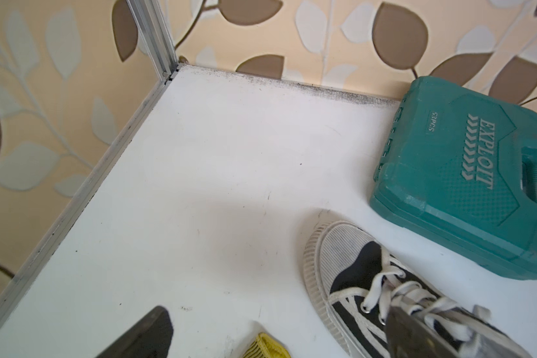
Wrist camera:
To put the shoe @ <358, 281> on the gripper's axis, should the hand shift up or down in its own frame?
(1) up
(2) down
(2) down
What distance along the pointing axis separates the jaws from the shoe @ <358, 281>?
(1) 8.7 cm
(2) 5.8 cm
(1) 8.7 cm
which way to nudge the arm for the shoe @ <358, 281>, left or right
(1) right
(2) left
(1) right
